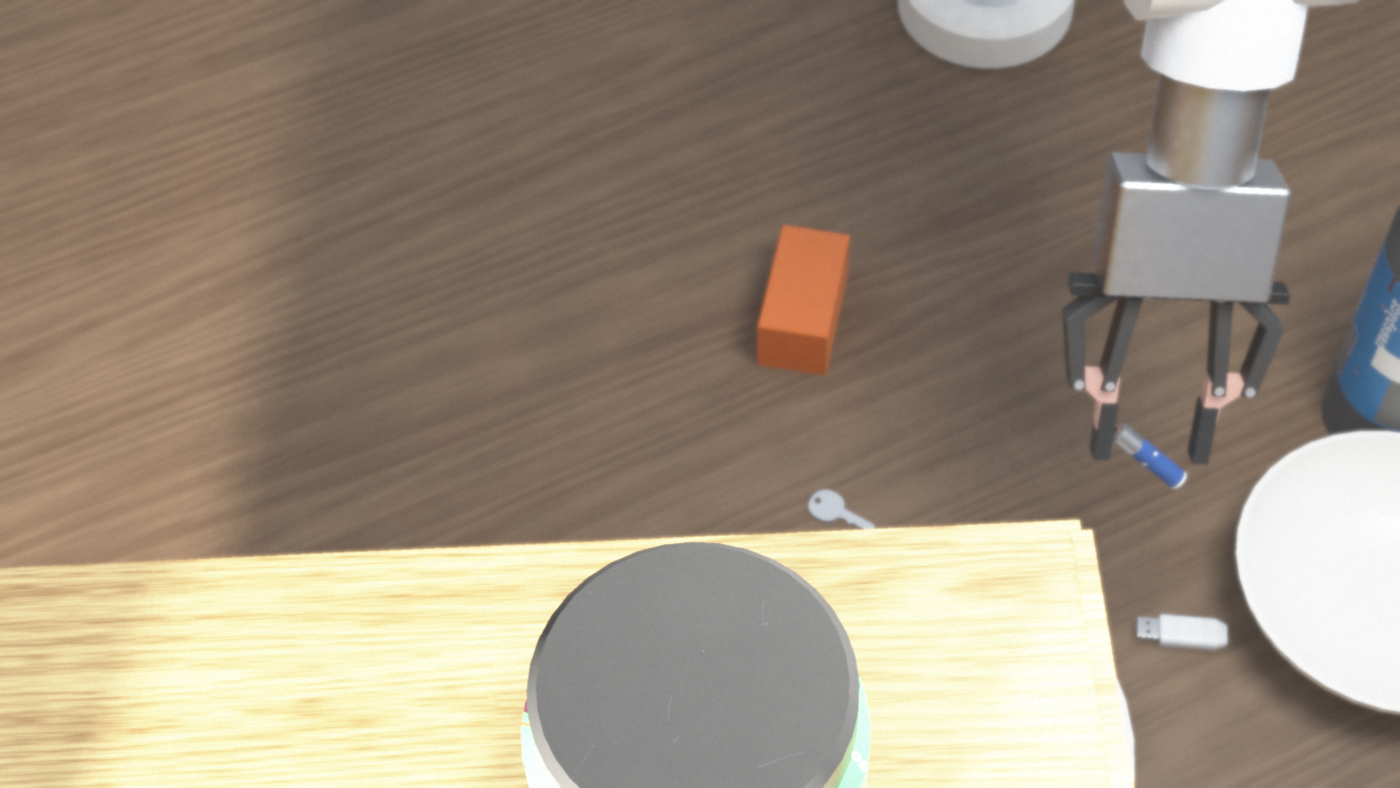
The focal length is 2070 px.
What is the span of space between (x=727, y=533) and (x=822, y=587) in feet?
2.032

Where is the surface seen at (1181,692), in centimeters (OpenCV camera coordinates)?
(25.7, 15.9, 110.4)

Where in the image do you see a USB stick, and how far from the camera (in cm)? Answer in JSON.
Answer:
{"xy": [1183, 632], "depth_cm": 111.4}

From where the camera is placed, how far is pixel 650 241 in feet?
4.215

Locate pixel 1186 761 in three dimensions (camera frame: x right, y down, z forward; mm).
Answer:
(255, 192, 1082)

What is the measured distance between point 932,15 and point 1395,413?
1.316 ft

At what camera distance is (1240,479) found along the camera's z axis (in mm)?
1177

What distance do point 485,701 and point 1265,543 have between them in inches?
27.56

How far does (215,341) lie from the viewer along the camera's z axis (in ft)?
4.104

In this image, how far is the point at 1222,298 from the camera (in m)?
0.961

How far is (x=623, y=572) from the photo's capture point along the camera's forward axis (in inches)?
15.81

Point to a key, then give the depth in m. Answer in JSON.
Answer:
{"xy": [834, 510], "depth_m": 1.169}

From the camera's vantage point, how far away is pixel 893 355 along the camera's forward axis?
48.48 inches

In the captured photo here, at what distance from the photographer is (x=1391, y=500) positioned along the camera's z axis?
115.0 centimetres

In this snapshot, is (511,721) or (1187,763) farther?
(1187,763)

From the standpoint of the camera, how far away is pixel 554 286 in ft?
4.157

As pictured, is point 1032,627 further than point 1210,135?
No

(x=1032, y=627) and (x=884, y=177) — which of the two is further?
(x=884, y=177)

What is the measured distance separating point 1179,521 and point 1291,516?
0.061 meters
